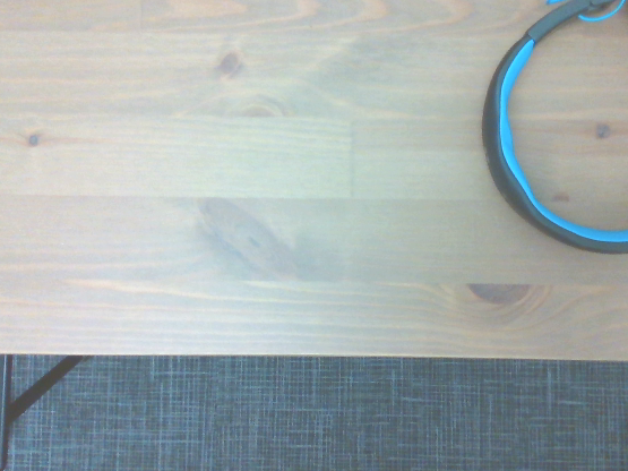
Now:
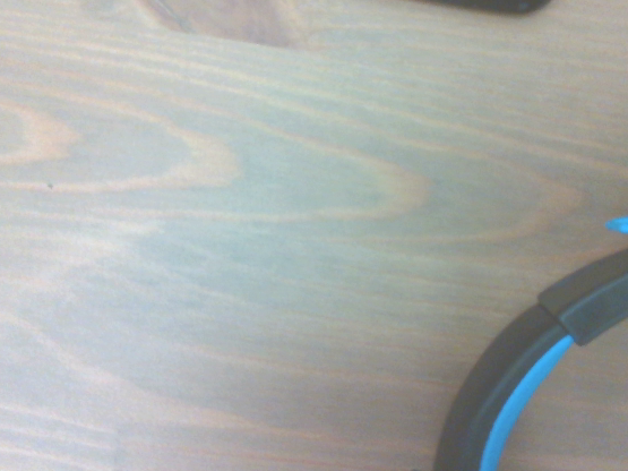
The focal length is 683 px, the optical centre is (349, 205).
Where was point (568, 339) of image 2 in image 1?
[531, 41]
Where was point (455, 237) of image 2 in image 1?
[484, 26]
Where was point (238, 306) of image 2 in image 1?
[395, 67]
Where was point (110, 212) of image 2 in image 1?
[337, 34]
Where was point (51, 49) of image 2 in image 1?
out of view
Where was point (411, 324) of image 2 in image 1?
[470, 66]
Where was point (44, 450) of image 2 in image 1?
[323, 134]
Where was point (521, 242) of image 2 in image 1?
[513, 25]
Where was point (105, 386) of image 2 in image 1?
[345, 106]
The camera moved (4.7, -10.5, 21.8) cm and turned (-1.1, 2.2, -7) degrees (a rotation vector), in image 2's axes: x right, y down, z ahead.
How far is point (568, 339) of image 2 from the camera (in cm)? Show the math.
In image 1: (531, 41)
Lens distortion: small
Without the rotation = (531, 41) rotated by (1.1, -2.2, 7) degrees = (523, 51)
Shift in y = 51 - 339 = -288 px
Pixels from centre = 51 - 205 = -154 px
Depth = (focal length * move down - pixels from centre * move ahead) / shift = (683 * (-10.5) - (-154) * 21.8) / (-288) = (-7171.5 - (-3357.2)) / (-288) = -3814.3 / (-288) = 13.2 cm
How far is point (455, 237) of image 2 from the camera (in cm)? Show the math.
In image 1: (484, 26)
Lens distortion: small
Without the rotation = (484, 26) rotated by (1.1, -2.2, 7) degrees = (479, 30)
Shift in y = 30 - 237 = -207 px
Pixels from centre = 30 - 205 = -175 px
Depth = (focal length * move down - pixels from centre * move ahead) / shift = (683 * (-10.5) - (-175) * 21.8) / (-207) = (-7171.5 - (-3815)) / (-207) = -3356.5 / (-207) = 16.2 cm
